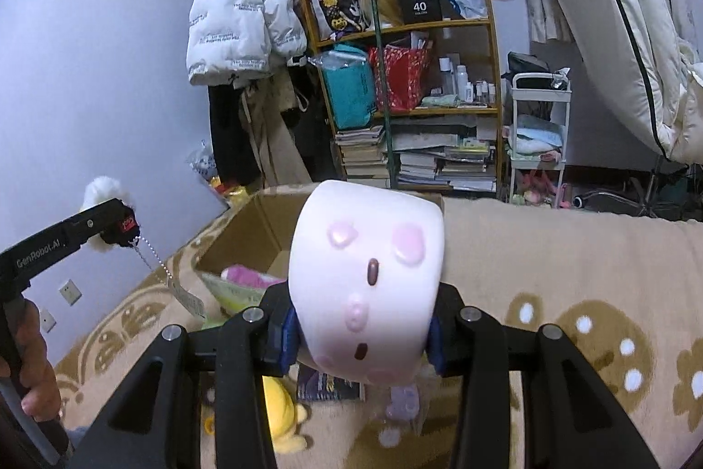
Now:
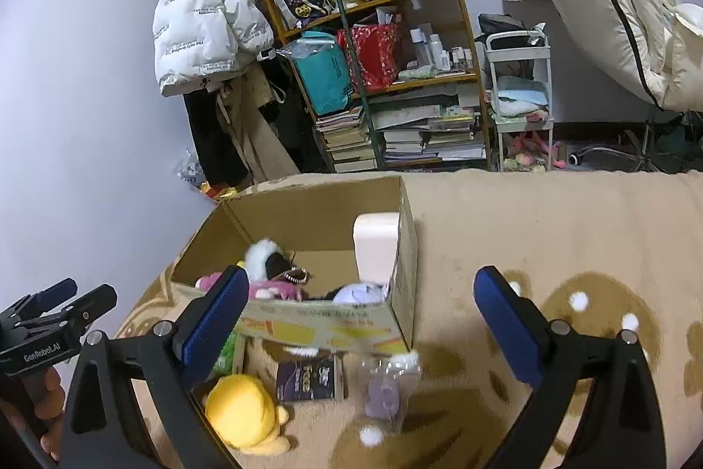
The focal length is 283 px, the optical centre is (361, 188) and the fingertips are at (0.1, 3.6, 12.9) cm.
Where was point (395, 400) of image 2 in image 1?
[416, 403]
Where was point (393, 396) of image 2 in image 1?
[414, 399]
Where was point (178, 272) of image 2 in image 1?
[204, 260]
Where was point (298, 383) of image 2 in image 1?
[321, 383]
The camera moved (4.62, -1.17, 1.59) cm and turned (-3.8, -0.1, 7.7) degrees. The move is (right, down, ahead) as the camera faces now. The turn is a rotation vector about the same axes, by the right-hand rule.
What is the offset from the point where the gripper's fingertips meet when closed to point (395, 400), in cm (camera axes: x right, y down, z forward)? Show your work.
Same point in image 1: (416, 403)
Lens distortion: too large to triangulate
Depth by eye ≈ 19.4 cm
Right of the camera ≈ 2.9 cm
Down from the camera ≈ 18.5 cm
Offset = (right, down, depth) - fingertips = (2.9, 18.5, 19.4) - (0.1, 3.6, 12.9) = (2.8, 14.9, 6.5) cm
Would the fingertips close on that exact spot? no
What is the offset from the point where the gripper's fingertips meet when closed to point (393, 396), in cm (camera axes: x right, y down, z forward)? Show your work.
Same point in image 1: (414, 399)
Lens distortion: too large to triangulate
Depth by eye ≈ 19.8 cm
Right of the camera ≈ 2.8 cm
Down from the camera ≈ 18.2 cm
Offset = (right, down, depth) - fingertips = (2.8, 18.2, 19.8) - (0.1, 3.6, 12.9) = (2.7, 14.6, 6.9) cm
Would the fingertips close on that exact spot? no
